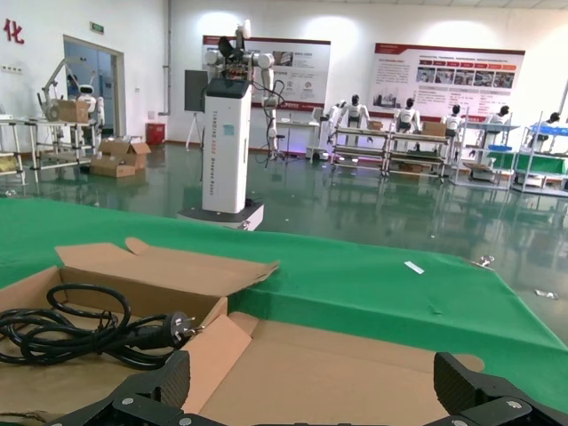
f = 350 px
The distance between the camera and the spot at [328, 77] comes out to 6.20 meters.
The z-distance from the camera to the spot at [398, 137] is 5.82 meters.
The estimated depth of the spot at [62, 60] from the camera is 4.78 meters.
The spot at [414, 195] has a depth from the camera of 4.66 meters.
From where the picture was taken, the spot at [371, 92] is about 6.17 meters away.
Along the camera's viewing axis, the spot at [534, 82] is 5.74 meters out.
